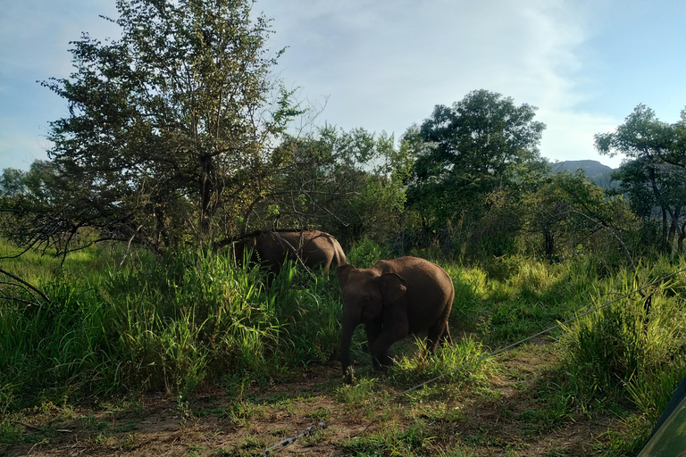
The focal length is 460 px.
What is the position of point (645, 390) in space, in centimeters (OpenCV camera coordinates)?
(240, 129, 370)

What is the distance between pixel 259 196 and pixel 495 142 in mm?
19355

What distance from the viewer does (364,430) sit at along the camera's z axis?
389 centimetres

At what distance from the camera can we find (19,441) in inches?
152

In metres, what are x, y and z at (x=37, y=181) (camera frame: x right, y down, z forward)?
(-10.03, -1.54, 15.28)

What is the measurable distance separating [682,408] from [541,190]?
15.1 meters

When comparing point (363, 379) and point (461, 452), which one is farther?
point (363, 379)

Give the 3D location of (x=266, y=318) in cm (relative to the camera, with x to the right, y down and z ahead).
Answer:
(-94, 111, 574)

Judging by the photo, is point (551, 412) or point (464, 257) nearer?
point (551, 412)

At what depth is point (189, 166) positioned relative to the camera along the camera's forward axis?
6.67 meters

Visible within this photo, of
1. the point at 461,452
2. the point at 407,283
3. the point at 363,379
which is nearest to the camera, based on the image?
the point at 461,452

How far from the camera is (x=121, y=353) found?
16.3 ft

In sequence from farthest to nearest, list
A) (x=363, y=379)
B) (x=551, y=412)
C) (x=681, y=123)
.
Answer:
(x=681, y=123), (x=363, y=379), (x=551, y=412)

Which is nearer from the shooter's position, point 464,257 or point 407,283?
point 407,283

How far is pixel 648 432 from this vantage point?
328cm

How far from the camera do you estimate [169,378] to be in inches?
191

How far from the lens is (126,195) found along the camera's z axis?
6.12 m

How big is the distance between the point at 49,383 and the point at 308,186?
523cm

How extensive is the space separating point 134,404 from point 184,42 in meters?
5.12

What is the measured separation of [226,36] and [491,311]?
6350mm

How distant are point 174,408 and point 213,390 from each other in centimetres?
52

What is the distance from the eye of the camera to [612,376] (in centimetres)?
445

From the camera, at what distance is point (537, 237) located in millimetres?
14711
